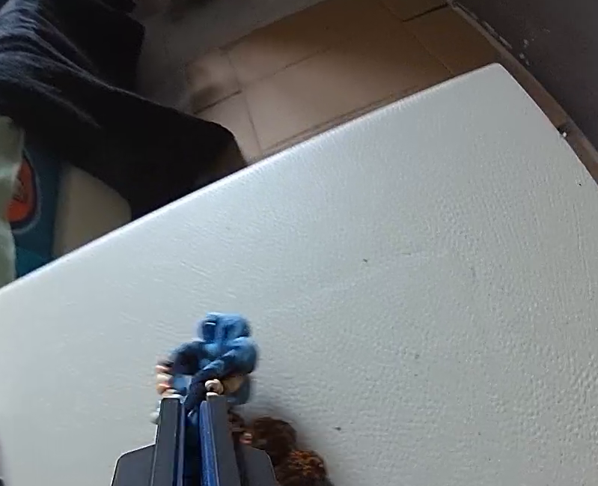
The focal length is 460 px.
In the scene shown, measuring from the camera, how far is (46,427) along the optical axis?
0.20 meters

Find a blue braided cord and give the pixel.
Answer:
(218,353)

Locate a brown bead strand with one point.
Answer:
[300, 465]

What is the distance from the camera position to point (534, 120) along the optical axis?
0.641 feet

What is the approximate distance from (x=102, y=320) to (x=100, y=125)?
522 mm

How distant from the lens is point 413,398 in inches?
6.24

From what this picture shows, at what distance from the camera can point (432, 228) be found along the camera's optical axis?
19.0 cm

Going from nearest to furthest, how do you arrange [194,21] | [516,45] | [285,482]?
[285,482], [516,45], [194,21]

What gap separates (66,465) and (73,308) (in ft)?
0.30

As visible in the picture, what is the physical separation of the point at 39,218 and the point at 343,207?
49.7cm

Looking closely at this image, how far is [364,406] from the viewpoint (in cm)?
16.3

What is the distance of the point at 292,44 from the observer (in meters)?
1.06

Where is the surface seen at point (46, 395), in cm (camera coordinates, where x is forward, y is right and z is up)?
(21.2, -13.4, -8.2)

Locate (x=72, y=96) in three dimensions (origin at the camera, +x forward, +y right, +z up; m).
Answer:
(0.625, -0.335, 0.237)

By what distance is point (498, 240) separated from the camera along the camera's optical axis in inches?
6.94

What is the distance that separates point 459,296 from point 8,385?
24.8 cm

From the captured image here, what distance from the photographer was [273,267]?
0.21 metres

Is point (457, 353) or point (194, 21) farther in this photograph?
point (194, 21)

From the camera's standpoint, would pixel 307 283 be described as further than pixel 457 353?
Yes
